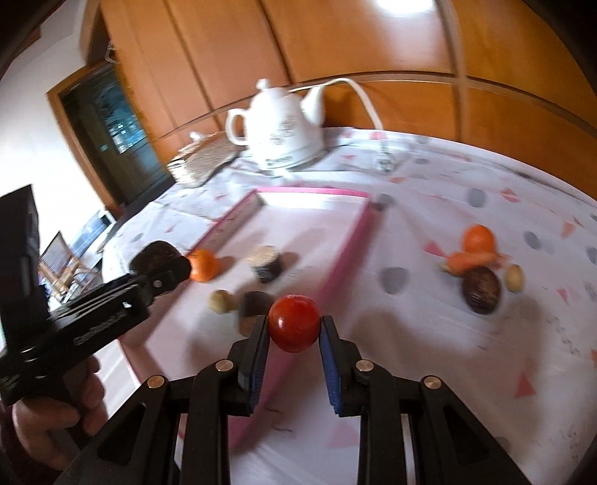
Prompt: i wonder if the tomato at 293,319 is wider than 5 cm
(A) Yes
(B) No
Response: (B) No

Prompt: Depth to the tomato at 293,319, please.
(A) 6.1 cm
(B) 11.0 cm
Response: (B) 11.0 cm

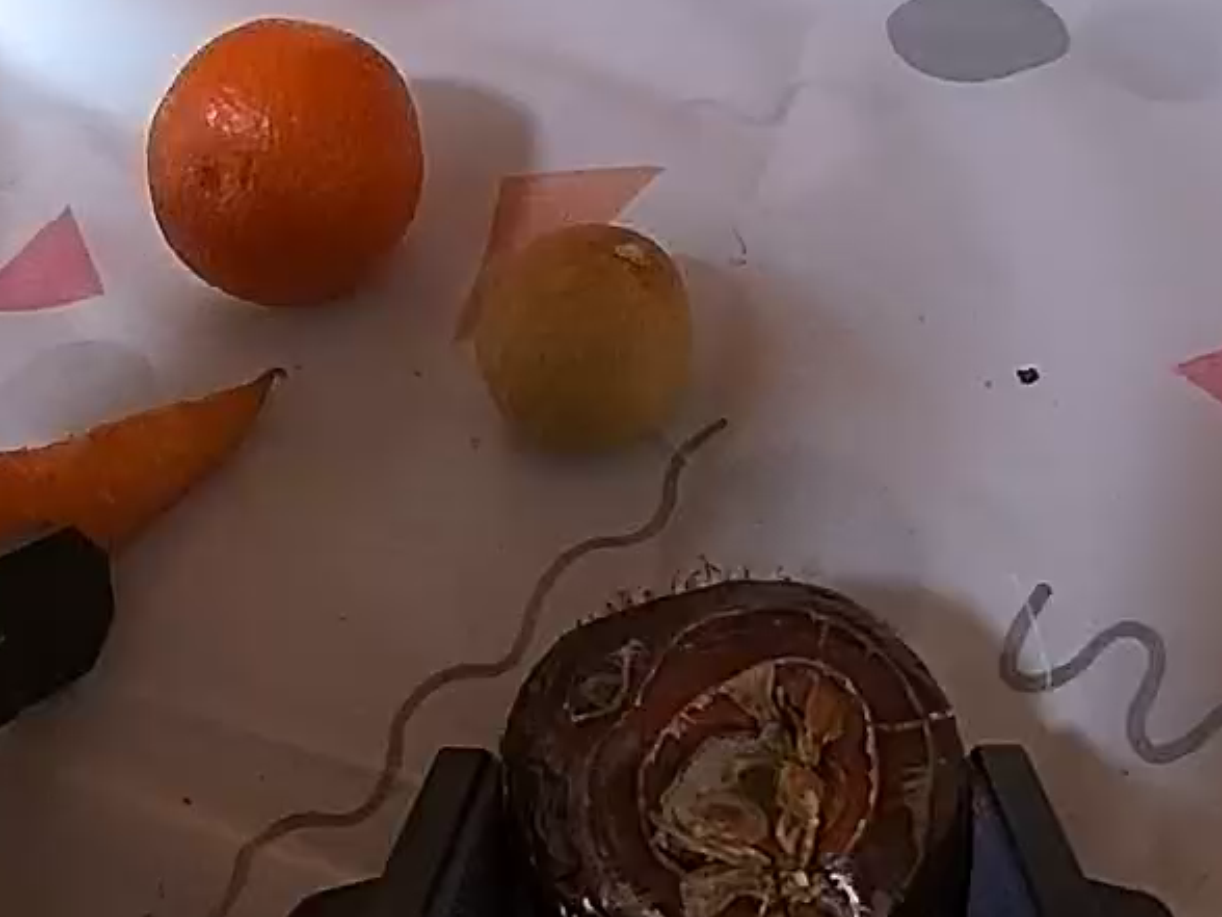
Prompt: i wonder if the small yellow fruit at 587,335 is wider than 4 cm
(A) No
(B) Yes
Response: (A) No

Prompt: Depth to the carrot at 113,477, please.
(A) 125.6 cm
(B) 60.9 cm
(C) 29.6 cm
(D) 14.3 cm
Response: (D) 14.3 cm

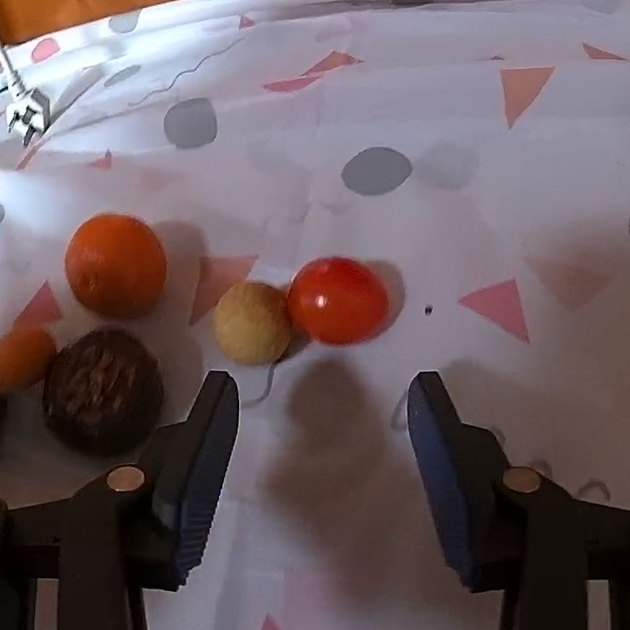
Prompt: i wonder if the pale round fruit at 253,327 is wider than 4 cm
(A) Yes
(B) No
Response: (B) No

Prompt: Depth to the tomato at 339,301, please.
(A) 7.9 cm
(B) 14.9 cm
Response: (B) 14.9 cm

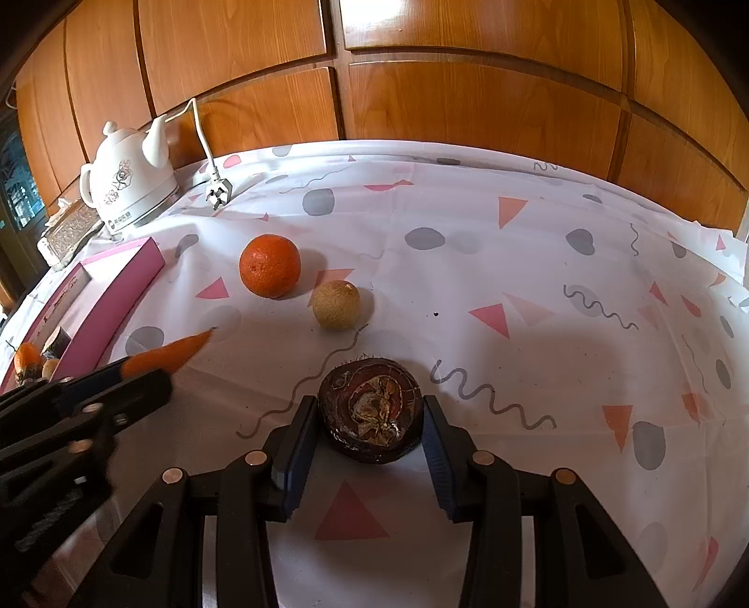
Prompt: Depth to the cloth at 573,323, please.
(A) 22.4 cm
(B) 34.8 cm
(C) 14.5 cm
(D) 9.3 cm
Response: (C) 14.5 cm

